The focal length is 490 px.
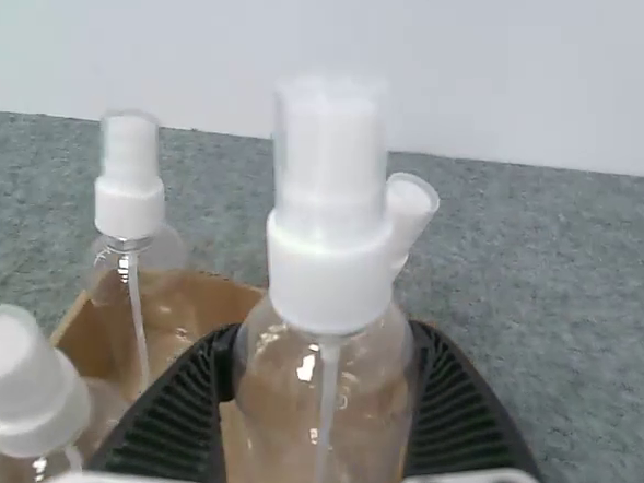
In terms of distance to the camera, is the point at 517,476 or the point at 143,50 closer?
the point at 517,476

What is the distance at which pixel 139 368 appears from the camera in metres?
0.255

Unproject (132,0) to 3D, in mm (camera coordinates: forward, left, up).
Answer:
(352, 133, 169)

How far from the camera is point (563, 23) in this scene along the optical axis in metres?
0.342

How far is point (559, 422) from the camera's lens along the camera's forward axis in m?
0.252

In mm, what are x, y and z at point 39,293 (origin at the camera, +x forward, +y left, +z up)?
(305, 169, -31)

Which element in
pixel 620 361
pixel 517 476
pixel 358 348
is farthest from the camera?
pixel 620 361

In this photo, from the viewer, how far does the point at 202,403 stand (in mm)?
97

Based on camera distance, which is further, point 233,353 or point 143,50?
point 143,50

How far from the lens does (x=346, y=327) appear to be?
0.319ft

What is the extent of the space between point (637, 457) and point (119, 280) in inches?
10.30

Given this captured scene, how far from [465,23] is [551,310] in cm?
20.8

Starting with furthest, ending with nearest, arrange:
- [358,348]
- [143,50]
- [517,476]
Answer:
[143,50]
[358,348]
[517,476]

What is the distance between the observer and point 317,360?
10.2cm

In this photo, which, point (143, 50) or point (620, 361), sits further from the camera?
point (143, 50)

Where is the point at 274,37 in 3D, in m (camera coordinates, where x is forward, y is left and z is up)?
(0.365, 0.035, 0.150)

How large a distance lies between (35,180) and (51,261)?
0.085m

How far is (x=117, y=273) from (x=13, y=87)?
0.979 feet

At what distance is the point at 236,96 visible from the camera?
0.401 meters

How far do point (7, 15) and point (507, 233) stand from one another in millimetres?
398

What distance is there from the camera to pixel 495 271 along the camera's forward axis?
327 mm

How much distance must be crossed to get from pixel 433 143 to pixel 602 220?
0.146 meters

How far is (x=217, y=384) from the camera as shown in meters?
0.108
